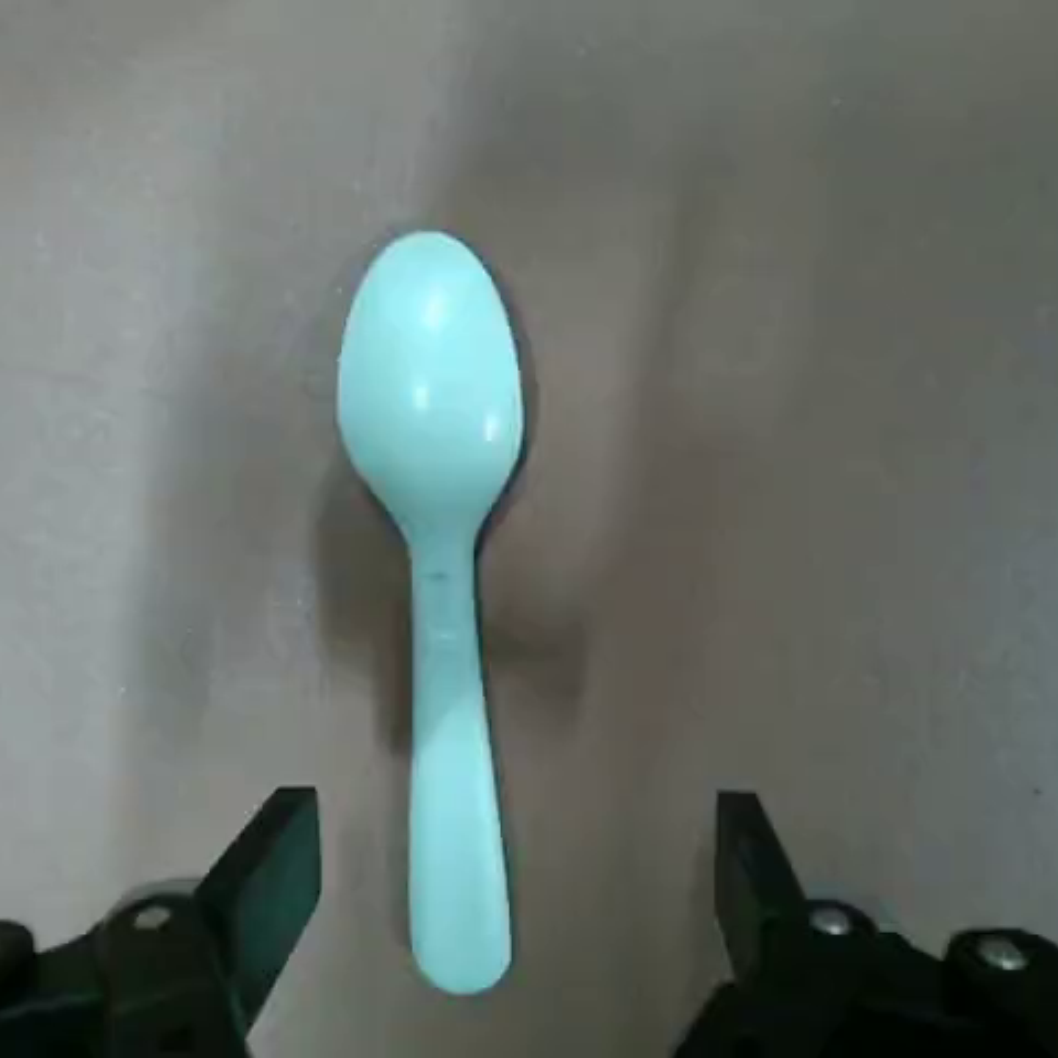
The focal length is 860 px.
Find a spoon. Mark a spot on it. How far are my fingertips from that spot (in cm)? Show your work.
Where the fingertips would meet: pixel (520, 818), depth ≈ 15.6 cm
Spoon: pixel (435, 419), depth ≈ 15.0 cm
Ahead = object depth − fingertip depth = 15.0 − 15.6 = -0.6 cm
Right of the fingertips ≈ -1.5 cm
Down from the fingertips ≈ -7.2 cm
Total distance = √(ahead² + right² + down²) = √((-0.6)² + (-1.5)² + (-7.2)²) = 7.4 cm
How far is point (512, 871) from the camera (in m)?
0.187
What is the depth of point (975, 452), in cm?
16.2
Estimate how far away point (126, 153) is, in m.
0.149
